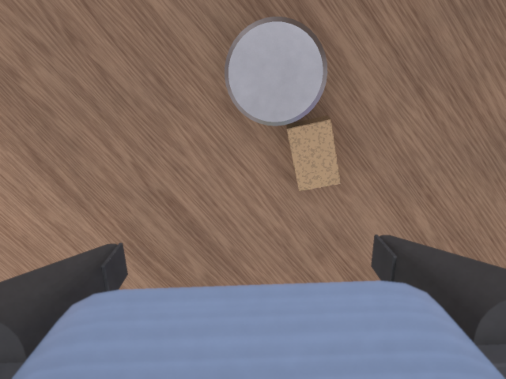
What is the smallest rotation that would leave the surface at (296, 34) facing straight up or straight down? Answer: approximately 0 deg
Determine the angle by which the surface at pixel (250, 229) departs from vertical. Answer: approximately 90 deg
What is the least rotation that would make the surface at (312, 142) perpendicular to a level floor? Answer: approximately 90 deg
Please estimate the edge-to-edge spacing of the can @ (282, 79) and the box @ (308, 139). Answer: approximately 0.2 in
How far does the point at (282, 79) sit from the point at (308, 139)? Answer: approximately 2.3 in
